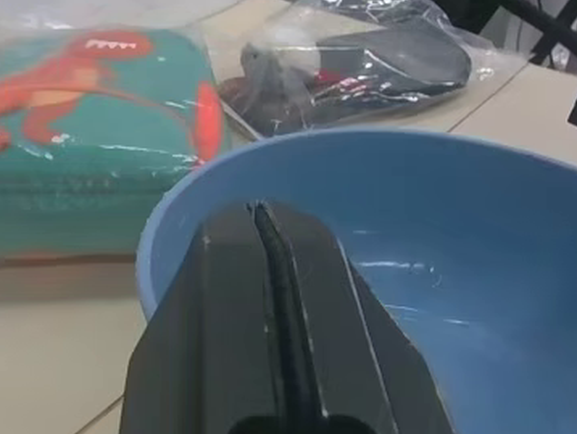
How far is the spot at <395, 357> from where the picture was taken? 6.7 cm
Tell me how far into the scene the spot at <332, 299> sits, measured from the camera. 7.0 cm
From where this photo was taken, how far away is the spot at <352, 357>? 6.4 cm
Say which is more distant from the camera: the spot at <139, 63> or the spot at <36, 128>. the spot at <139, 63>
